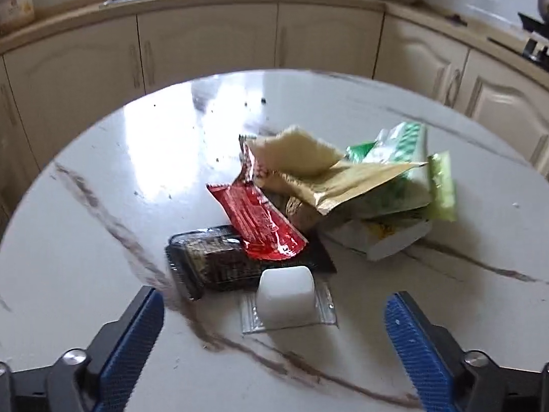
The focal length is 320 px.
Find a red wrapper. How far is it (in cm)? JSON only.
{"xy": [268, 234], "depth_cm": 18.0}
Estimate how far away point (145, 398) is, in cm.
12.6
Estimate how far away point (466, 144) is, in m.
0.326
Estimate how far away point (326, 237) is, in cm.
20.9
